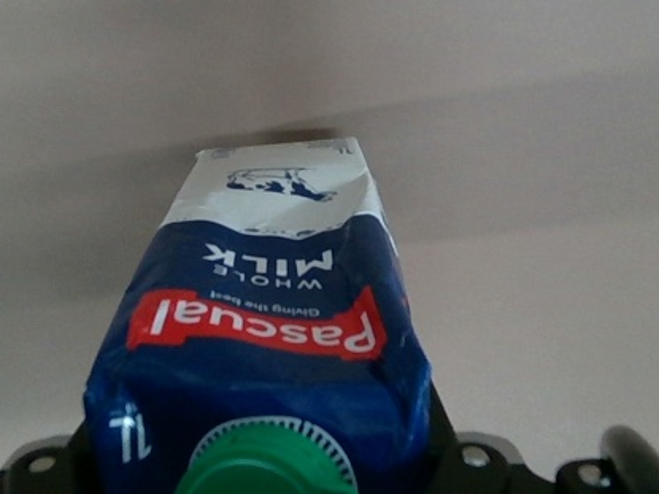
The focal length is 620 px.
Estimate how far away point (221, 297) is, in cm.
13.9
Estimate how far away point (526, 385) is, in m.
0.384
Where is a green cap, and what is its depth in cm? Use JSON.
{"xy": [262, 486], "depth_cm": 9.9}
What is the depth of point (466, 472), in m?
0.106
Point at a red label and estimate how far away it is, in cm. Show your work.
Position in the image: (167, 316)
Endpoints: (131, 323), (381, 323)
Size in pixels = 381 - 131 = 250 px
Actual size: about 5.4 cm
Depth = focal length * actual size / size in pixels = 620 * 5.4 / 250 = 13.4 cm
